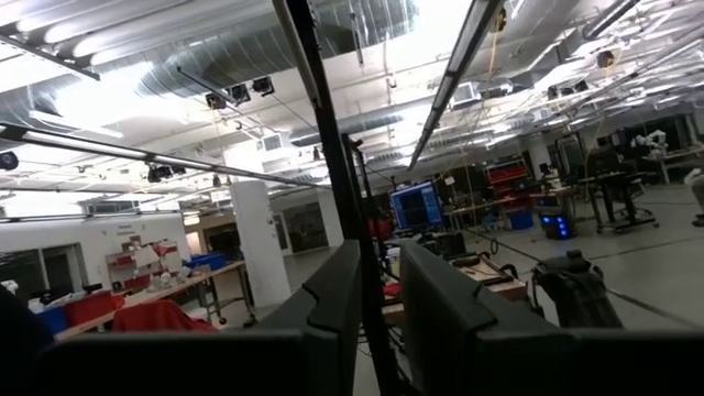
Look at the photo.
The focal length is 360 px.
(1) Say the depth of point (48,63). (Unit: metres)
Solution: 2.16
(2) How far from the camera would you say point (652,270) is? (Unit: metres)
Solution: 3.73
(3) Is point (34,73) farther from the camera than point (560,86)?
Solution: No.
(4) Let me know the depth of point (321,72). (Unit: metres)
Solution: 0.72
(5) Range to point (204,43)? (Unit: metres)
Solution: 2.42
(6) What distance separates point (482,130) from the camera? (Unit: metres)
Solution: 5.98
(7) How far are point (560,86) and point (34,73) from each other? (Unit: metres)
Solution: 6.36
